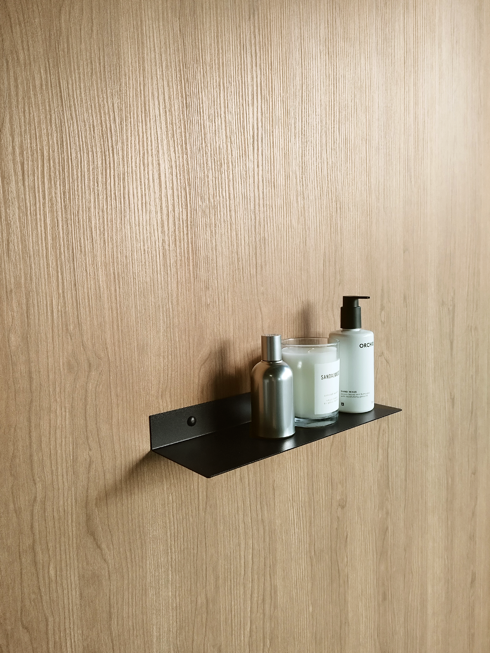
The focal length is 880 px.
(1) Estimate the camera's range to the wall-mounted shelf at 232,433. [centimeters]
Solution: approximately 122.0 cm
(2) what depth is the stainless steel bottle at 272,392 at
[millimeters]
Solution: approximately 1164 mm
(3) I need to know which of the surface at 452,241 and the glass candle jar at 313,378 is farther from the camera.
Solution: the surface at 452,241
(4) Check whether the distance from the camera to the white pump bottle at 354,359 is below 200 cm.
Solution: yes
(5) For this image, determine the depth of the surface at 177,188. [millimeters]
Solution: approximately 1148 mm
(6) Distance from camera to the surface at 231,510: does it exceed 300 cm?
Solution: no
